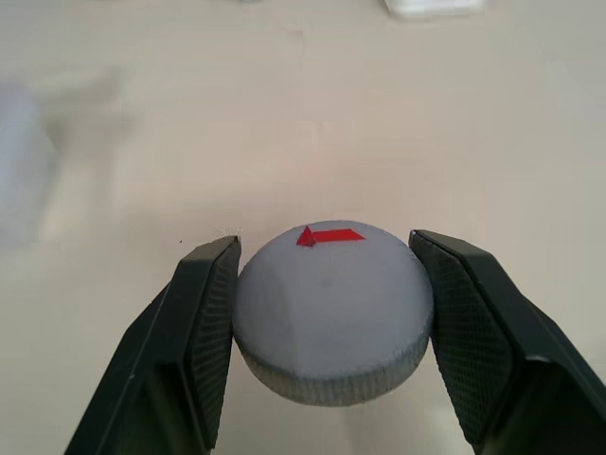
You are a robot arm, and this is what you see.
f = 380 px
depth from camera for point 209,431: 65 mm.
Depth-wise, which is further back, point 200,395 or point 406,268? Point 406,268.
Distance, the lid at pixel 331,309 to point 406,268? 22 mm.
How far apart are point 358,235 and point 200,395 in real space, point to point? 52 mm.
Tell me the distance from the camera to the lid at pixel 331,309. 77 mm.
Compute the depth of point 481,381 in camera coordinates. 64 mm.
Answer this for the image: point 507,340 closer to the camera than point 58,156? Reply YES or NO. YES.
